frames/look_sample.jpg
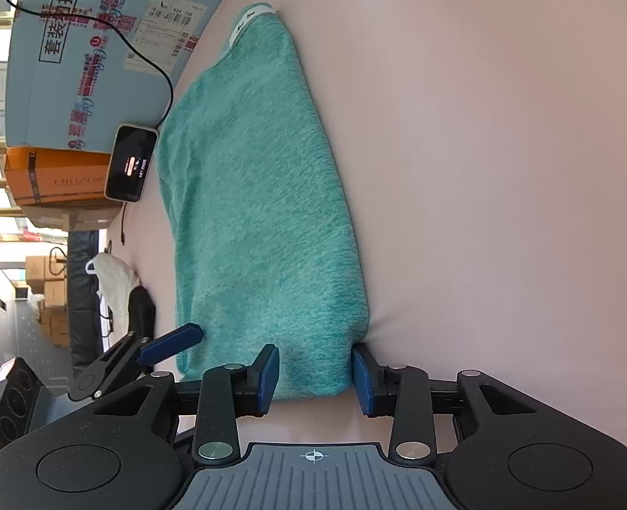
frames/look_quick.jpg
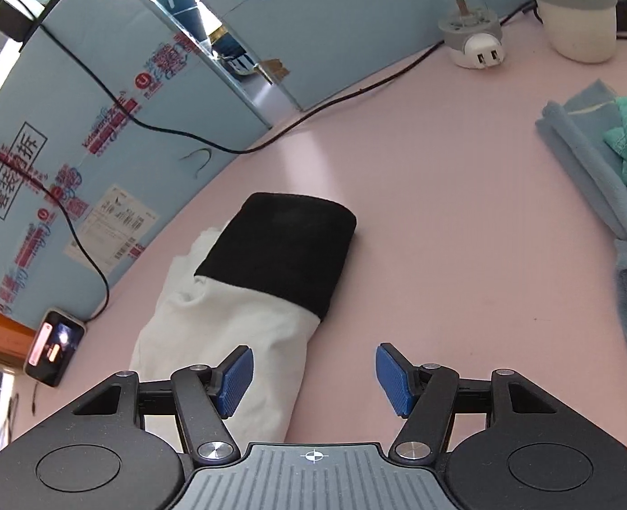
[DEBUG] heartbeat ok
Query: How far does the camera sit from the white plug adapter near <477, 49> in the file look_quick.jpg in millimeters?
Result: 212 mm.
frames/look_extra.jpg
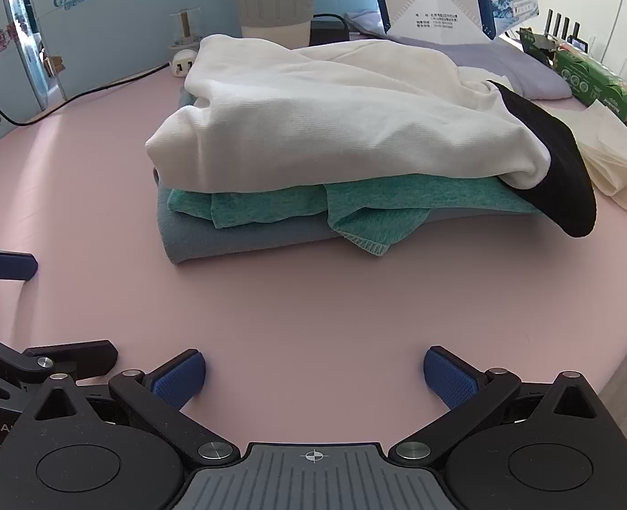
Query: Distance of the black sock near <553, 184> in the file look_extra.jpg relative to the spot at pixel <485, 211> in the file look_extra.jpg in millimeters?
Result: I get 63 mm.
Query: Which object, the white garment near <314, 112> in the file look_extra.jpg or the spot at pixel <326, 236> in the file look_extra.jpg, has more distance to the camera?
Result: I'd go with the spot at pixel <326, 236> in the file look_extra.jpg.
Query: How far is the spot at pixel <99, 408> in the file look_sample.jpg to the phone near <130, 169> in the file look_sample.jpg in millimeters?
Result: The distance is about 540 mm.
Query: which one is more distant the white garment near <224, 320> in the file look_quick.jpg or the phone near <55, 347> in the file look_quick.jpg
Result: It would be the phone.
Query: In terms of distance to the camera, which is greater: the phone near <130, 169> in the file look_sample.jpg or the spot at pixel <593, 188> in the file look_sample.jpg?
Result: Probably the phone near <130, 169> in the file look_sample.jpg.
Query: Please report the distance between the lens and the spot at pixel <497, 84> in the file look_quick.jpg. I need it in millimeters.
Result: The spot at pixel <497, 84> in the file look_quick.jpg sits about 221 mm away.
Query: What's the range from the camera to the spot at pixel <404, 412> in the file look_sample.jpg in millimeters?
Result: It's roughly 69 mm from the lens.
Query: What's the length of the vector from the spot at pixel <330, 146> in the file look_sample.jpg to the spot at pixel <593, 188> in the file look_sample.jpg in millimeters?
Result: roughly 133 mm
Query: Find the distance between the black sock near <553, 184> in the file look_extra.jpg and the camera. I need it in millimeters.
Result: Around 138 mm.
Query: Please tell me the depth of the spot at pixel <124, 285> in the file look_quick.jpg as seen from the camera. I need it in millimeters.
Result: I'd say 391 mm.
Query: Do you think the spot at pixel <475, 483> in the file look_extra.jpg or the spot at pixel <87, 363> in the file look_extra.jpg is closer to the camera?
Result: Should be the spot at pixel <475, 483> in the file look_extra.jpg.
